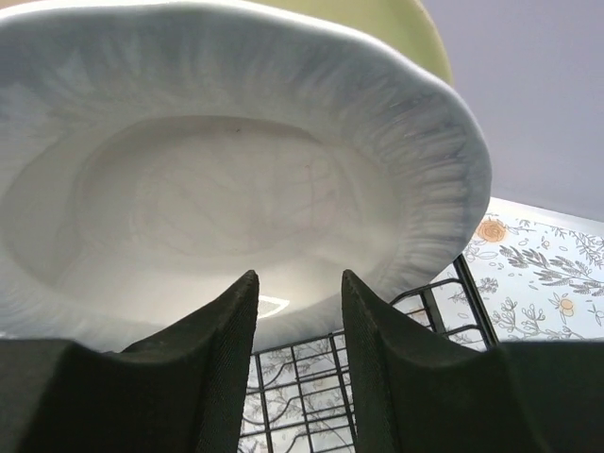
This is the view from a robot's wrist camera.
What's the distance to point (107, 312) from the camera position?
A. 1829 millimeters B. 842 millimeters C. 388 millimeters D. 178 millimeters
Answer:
D. 178 millimeters
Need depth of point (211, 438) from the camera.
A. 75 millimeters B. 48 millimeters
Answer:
A. 75 millimeters
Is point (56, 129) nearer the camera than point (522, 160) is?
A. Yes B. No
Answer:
A. Yes
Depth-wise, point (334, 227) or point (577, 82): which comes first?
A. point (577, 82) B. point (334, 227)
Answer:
B. point (334, 227)
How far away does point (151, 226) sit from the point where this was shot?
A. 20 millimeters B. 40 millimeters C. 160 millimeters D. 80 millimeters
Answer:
C. 160 millimeters
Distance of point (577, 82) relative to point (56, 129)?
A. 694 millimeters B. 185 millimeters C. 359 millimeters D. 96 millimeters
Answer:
C. 359 millimeters
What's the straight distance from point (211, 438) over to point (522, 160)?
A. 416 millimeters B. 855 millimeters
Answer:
A. 416 millimeters
